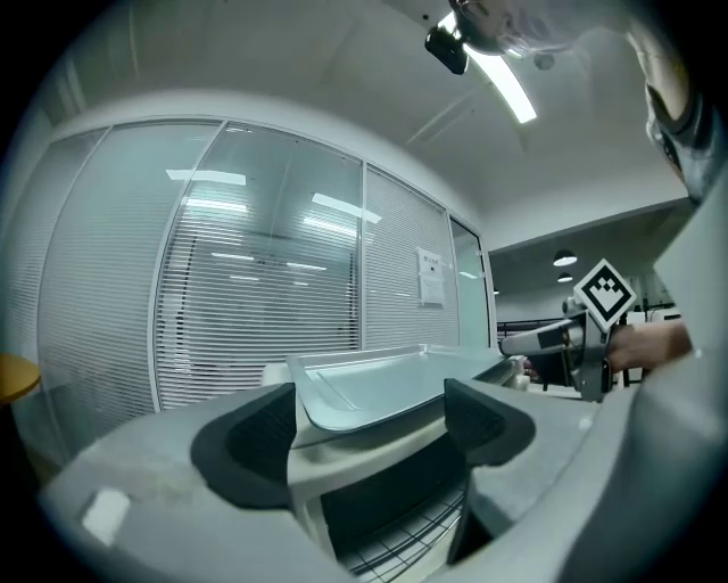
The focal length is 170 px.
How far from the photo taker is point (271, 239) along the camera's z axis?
31.12 inches

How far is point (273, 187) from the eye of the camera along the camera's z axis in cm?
81.3

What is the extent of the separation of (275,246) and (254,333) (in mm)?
442

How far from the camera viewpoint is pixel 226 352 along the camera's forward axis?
2.051ft

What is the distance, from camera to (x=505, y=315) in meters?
2.890

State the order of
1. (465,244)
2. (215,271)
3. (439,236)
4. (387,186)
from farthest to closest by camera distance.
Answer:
1. (465,244)
2. (439,236)
3. (387,186)
4. (215,271)

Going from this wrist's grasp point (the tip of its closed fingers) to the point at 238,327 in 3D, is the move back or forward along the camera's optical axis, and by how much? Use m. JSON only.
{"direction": "forward", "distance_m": 0.558}

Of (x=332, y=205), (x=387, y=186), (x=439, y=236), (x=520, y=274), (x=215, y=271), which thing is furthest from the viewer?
(x=520, y=274)

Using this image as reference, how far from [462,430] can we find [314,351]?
0.861m

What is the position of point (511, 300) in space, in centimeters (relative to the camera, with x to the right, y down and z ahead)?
(287.2, 7.1, 281.7)

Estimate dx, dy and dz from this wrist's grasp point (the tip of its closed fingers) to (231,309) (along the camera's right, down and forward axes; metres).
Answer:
(-0.627, 0.005, 0.551)

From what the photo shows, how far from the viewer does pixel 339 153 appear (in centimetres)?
106.8

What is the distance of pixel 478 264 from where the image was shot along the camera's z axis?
79.47 inches

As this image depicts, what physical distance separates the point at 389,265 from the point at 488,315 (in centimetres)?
171.6

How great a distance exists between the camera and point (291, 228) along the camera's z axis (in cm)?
85.1

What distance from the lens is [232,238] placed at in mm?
689

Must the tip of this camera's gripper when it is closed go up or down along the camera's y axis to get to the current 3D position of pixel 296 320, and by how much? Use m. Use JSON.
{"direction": "down", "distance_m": 0.067}

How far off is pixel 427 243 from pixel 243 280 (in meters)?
1.383

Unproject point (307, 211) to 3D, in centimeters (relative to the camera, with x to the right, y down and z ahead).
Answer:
(-34.7, -49.9, 90.9)

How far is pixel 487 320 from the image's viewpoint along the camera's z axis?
1.947m

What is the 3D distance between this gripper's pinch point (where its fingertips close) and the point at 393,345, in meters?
1.019

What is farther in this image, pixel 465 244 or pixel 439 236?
pixel 465 244

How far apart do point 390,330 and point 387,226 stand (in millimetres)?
756

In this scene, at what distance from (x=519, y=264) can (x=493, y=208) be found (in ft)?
4.595

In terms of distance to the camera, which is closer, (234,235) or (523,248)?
(234,235)

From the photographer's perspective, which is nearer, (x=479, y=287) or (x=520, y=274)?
(x=479, y=287)

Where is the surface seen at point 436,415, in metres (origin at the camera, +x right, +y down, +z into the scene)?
(0.057, 0.098, 0.119)
